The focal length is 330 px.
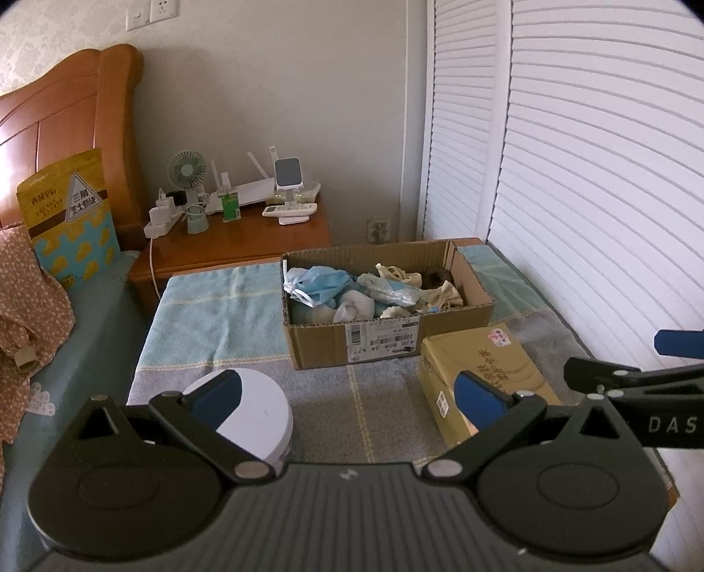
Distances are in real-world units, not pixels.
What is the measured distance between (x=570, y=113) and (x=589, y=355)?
33.3 cm

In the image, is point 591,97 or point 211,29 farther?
point 211,29

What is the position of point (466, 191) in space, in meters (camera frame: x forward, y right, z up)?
(0.740, 0.289, 0.254)

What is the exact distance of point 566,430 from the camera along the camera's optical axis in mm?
64

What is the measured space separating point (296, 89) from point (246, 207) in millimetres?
389

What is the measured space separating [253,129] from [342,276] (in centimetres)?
73.3

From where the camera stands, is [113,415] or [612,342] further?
[612,342]

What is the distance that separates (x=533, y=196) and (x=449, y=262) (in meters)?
0.198

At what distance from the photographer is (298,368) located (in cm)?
34.6

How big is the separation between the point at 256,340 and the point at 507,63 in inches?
23.55

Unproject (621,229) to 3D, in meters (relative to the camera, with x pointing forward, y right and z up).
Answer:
(0.286, 0.328, 0.079)

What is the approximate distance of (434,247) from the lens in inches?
17.12

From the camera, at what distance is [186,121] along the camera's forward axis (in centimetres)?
79.8

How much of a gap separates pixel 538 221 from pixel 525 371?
0.985 feet

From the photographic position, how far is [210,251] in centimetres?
68.9

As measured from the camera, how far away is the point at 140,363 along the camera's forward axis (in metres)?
0.354

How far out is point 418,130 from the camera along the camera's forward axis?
0.928 m

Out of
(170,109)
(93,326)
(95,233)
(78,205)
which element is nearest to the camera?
(93,326)

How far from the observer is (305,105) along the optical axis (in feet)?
2.808

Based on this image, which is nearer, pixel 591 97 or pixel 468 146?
pixel 591 97

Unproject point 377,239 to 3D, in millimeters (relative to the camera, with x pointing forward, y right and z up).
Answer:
(1168, 105, 202)

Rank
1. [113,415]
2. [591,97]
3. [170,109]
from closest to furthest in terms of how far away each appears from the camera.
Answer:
[113,415] < [591,97] < [170,109]

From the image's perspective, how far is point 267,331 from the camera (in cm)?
40.4
